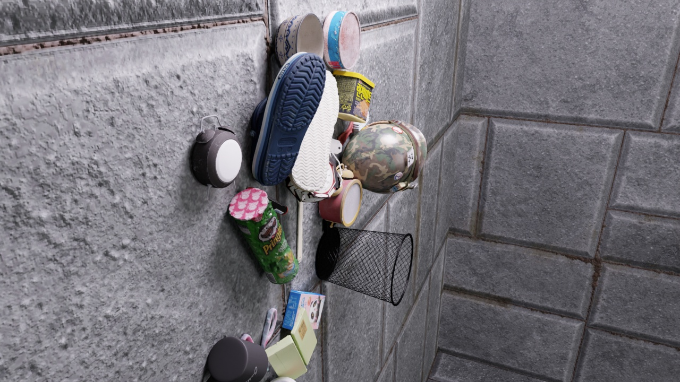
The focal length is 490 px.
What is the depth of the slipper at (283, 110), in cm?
87.2
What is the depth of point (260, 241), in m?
0.878
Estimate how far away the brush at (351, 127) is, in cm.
129.7
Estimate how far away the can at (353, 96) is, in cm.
118.8
